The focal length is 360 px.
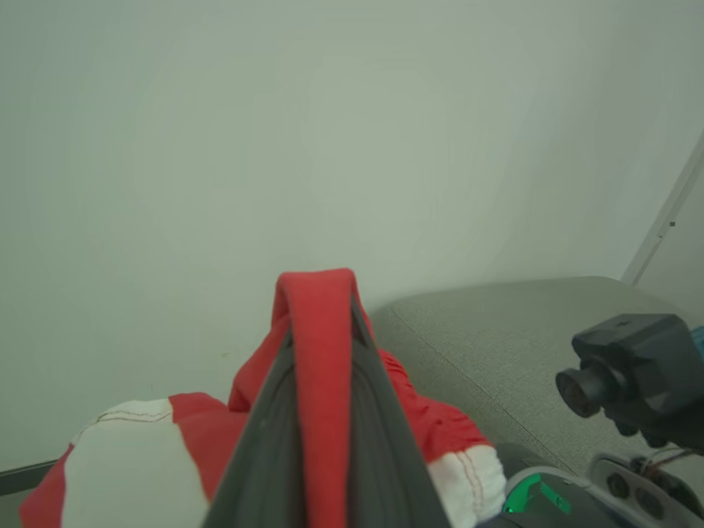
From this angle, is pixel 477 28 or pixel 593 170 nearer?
pixel 477 28

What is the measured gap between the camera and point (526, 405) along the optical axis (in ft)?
1.664

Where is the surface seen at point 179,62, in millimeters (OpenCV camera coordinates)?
(-198, -233, 397)

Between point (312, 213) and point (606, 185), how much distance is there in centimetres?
103.1

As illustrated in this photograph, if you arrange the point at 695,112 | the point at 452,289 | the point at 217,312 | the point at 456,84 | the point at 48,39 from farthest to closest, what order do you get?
the point at 695,112 → the point at 452,289 → the point at 456,84 → the point at 217,312 → the point at 48,39

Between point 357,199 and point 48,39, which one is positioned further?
point 357,199

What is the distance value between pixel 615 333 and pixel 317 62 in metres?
0.482

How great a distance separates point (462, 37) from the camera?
0.601m

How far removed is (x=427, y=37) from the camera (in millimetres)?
564

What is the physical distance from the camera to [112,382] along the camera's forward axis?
50.9 centimetres

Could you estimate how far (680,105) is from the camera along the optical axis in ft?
3.931

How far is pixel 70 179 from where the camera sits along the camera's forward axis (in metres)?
0.381

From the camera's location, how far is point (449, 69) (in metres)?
0.616

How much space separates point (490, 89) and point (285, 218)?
46.3cm

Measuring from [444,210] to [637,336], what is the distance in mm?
649

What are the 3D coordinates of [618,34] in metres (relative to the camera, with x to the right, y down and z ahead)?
(0.610, -0.527, 0.832)

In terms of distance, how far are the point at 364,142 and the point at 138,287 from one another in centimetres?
41.1

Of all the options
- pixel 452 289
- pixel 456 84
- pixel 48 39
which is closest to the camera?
pixel 48 39

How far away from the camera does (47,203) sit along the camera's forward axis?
14.79 inches

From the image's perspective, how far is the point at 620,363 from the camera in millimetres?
137

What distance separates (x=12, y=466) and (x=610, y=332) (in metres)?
0.757

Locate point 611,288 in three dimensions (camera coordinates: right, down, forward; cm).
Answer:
(74.2, 7.1, 104.0)

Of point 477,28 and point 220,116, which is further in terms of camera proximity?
point 477,28
